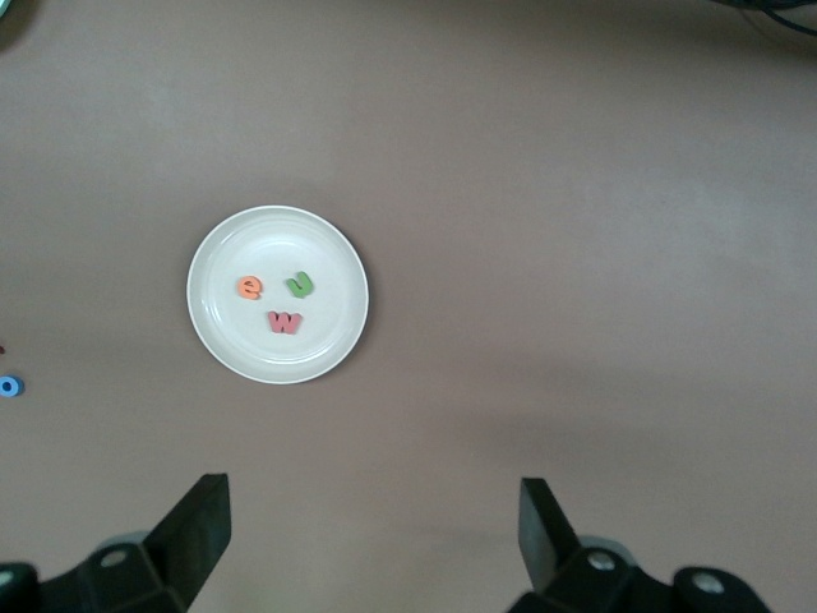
range to the plate located at <276, 280> - 22 inches
the plate located at <276, 280> span across - 8 inches
